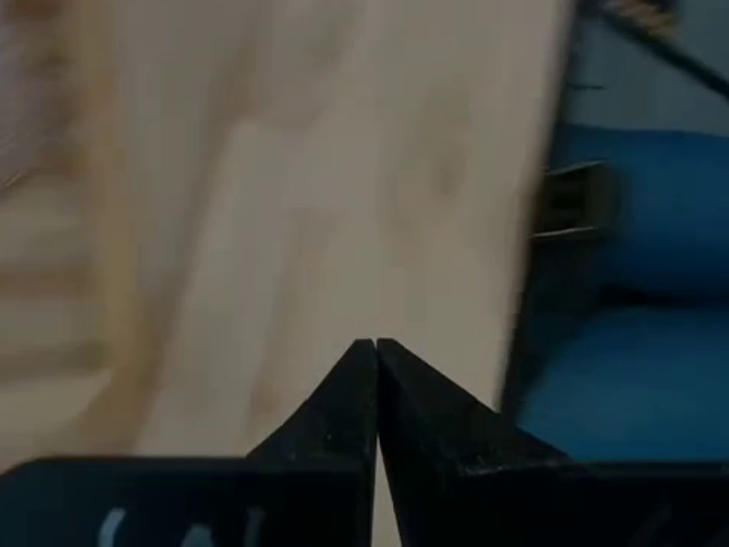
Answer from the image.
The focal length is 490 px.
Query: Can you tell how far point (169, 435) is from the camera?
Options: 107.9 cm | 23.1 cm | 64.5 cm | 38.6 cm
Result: 23.1 cm
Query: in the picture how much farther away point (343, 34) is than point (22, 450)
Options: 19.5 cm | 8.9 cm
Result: 8.9 cm
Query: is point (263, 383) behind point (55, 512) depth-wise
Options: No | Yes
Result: Yes
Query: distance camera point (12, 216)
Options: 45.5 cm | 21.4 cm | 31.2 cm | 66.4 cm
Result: 21.4 cm
